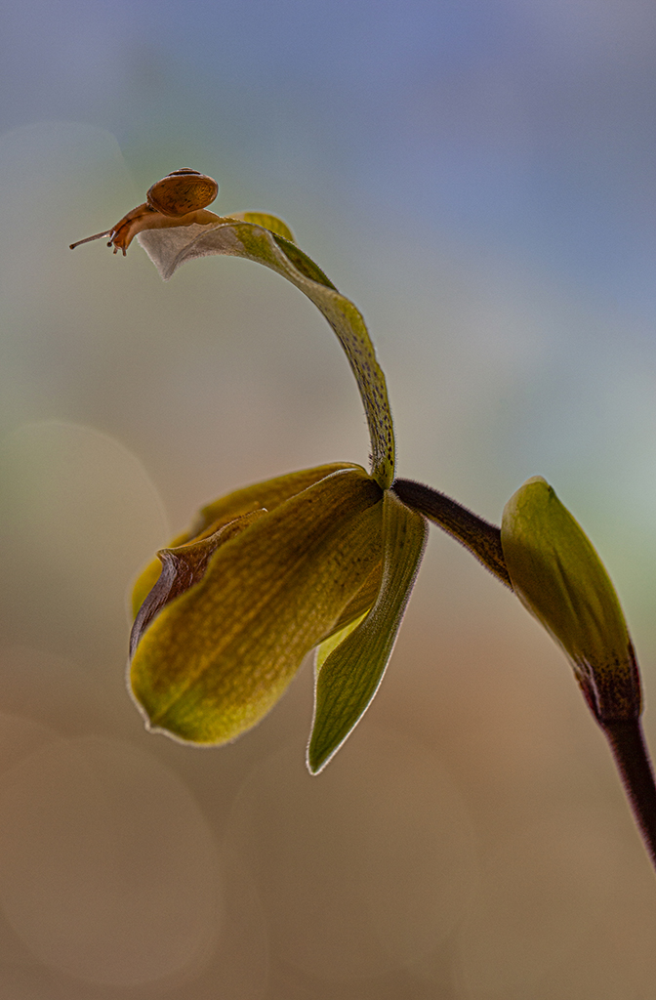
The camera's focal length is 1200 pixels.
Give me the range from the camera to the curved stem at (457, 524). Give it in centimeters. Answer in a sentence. It's about 17.7 centimetres away.
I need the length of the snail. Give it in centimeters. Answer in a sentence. I'd say 2.4 centimetres.
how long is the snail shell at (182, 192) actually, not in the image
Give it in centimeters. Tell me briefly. Best guess, 1.1 centimetres.
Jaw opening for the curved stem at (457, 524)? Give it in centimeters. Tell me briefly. Probably around 0.5 centimetres.
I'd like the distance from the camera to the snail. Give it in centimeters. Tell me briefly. Roughly 17.7 centimetres.
